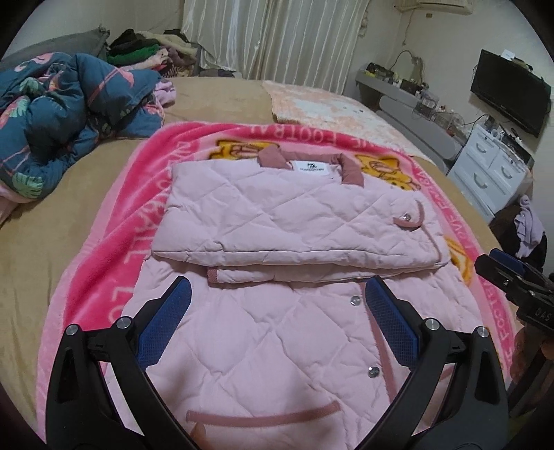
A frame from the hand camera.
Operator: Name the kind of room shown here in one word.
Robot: Bedroom
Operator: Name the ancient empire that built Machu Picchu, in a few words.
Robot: The Inca Empire
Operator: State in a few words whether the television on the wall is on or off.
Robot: Off, with a dark screen
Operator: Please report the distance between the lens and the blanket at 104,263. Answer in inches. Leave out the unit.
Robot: 9.0
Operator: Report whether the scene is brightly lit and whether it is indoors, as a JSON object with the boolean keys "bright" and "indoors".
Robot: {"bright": true, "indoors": true}
